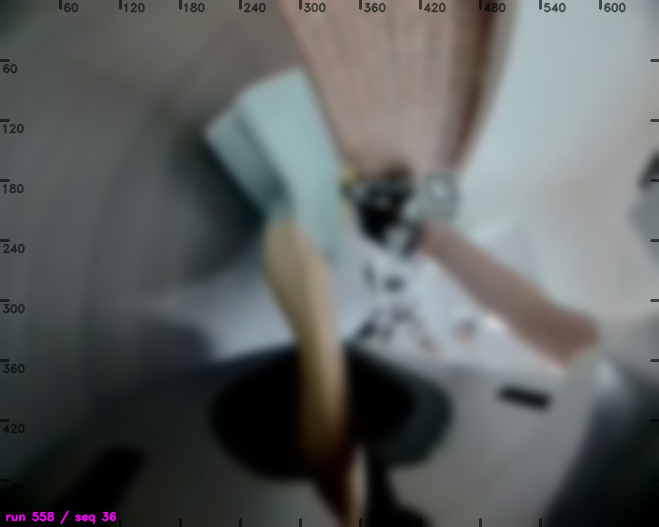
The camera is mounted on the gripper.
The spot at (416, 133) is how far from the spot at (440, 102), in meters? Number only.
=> 0.196
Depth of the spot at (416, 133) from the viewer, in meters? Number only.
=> 0.756
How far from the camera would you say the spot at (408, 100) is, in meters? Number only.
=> 0.577
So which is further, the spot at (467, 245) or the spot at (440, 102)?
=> spot at (440, 102)
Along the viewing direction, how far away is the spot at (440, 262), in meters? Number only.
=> 0.275
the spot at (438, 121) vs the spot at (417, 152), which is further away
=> spot at (417, 152)
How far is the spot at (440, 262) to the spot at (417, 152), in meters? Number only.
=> 0.930
